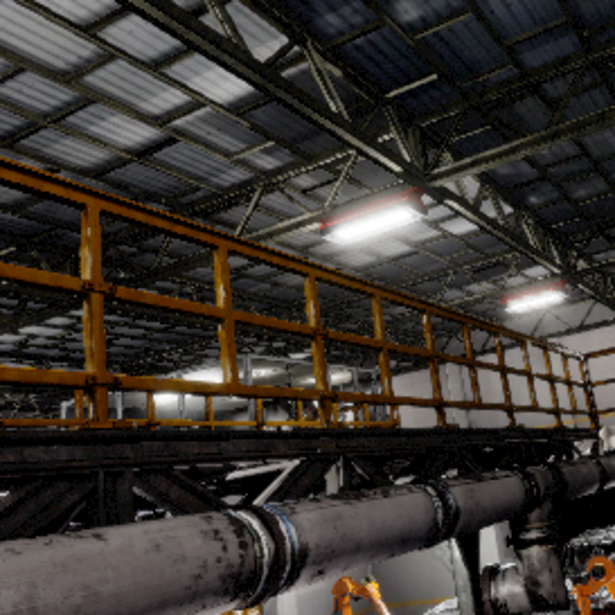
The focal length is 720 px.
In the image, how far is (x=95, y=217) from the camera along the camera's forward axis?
4.28 m

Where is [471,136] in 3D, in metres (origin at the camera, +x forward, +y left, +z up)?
(11.73, -2.78, 2.88)

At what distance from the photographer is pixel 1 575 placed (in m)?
2.81

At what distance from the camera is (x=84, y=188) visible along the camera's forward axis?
4225 mm

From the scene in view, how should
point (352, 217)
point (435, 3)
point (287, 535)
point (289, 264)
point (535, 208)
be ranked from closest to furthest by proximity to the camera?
point (287, 535) → point (289, 264) → point (435, 3) → point (352, 217) → point (535, 208)

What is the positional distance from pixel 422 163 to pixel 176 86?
11.6 feet

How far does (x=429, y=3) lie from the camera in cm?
843

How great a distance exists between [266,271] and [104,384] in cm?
1373

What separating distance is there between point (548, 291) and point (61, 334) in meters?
13.1

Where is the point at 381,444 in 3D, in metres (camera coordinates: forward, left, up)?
(6.01, -0.65, -1.14)

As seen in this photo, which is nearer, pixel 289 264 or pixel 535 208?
pixel 289 264

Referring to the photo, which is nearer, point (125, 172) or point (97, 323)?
point (97, 323)

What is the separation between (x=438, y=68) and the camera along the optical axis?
9637 millimetres

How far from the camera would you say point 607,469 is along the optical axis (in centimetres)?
965

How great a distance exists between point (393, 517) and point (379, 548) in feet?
0.78

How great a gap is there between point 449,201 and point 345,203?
1648mm

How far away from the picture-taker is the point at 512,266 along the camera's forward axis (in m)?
17.6

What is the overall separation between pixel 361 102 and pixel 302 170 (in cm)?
202

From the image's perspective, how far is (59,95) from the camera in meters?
10.0

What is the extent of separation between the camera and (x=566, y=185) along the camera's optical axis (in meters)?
14.1

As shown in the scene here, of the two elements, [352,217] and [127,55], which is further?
[352,217]

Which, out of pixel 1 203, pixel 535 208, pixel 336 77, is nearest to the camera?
pixel 336 77

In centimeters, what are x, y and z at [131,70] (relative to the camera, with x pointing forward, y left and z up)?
(957, 207, 294)
